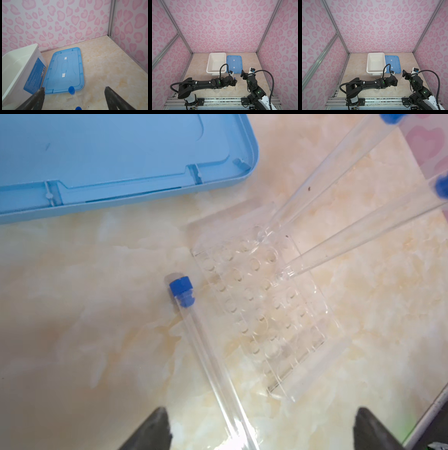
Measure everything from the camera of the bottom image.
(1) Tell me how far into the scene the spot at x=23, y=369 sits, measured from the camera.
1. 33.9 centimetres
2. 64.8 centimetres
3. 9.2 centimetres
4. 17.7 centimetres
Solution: 4
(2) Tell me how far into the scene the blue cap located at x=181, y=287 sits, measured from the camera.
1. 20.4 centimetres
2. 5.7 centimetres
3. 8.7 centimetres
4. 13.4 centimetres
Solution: 1
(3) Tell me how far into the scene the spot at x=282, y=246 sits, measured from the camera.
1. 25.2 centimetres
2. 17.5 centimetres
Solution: 1
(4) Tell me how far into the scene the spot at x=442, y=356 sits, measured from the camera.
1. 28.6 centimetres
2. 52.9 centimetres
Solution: 1
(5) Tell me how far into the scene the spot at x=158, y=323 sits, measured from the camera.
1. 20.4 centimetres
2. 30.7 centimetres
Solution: 1
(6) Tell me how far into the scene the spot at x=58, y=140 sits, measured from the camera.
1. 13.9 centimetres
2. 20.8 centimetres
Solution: 2
